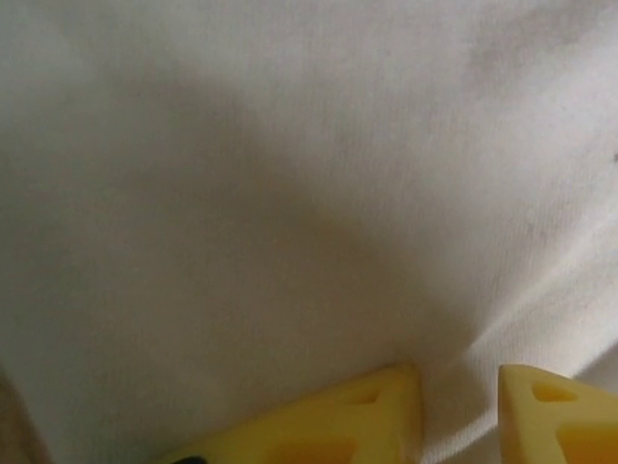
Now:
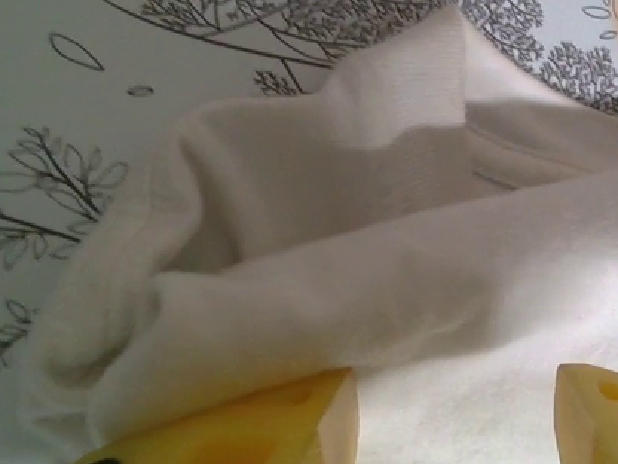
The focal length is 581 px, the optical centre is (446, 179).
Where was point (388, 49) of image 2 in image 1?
out of view
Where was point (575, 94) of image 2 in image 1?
out of view
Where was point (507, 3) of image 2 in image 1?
out of view
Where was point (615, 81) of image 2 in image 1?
out of view
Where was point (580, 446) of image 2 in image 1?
on the gripper
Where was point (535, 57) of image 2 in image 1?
out of view
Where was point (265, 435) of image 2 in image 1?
on the gripper
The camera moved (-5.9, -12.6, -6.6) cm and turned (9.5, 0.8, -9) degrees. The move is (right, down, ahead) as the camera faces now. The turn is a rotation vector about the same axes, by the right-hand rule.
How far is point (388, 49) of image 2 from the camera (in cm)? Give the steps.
Same point in image 1: out of view, so can't triangulate
Depth by eye: about 11.5 cm
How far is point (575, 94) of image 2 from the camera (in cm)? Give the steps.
Same point in image 1: out of view, so can't triangulate
Depth by eye: about 15.4 cm
